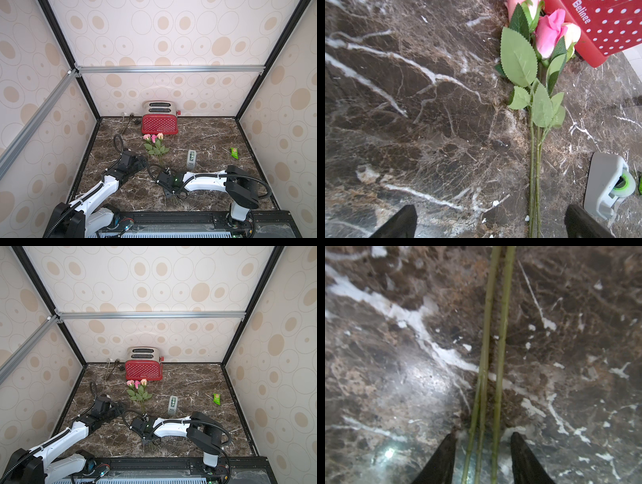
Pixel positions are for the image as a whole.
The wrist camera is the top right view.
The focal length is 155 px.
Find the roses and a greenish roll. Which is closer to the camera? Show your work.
Roses: at (549, 33), depth ≈ 21.3 cm
Greenish roll: at (628, 188), depth ≈ 28.6 cm
Depths: 21.3 < 28.6
Closer to the camera: roses
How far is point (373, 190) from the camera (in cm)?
13.1
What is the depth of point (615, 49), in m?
0.287
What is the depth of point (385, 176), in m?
0.136
